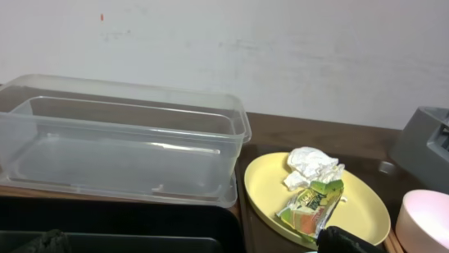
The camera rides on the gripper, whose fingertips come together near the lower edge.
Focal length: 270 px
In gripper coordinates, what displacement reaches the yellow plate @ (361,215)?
Right by 22.8 centimetres, then down by 16.4 centimetres, then forward by 20.8 centimetres
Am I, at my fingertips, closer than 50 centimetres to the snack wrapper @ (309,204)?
Yep
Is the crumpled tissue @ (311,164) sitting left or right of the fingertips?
Right
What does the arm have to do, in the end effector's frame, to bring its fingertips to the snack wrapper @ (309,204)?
Right by 15.3 centimetres, then down by 14.6 centimetres, then forward by 20.9 centimetres
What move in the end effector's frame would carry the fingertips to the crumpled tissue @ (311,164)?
Right by 17.7 centimetres, then down by 12.2 centimetres, then forward by 27.2 centimetres
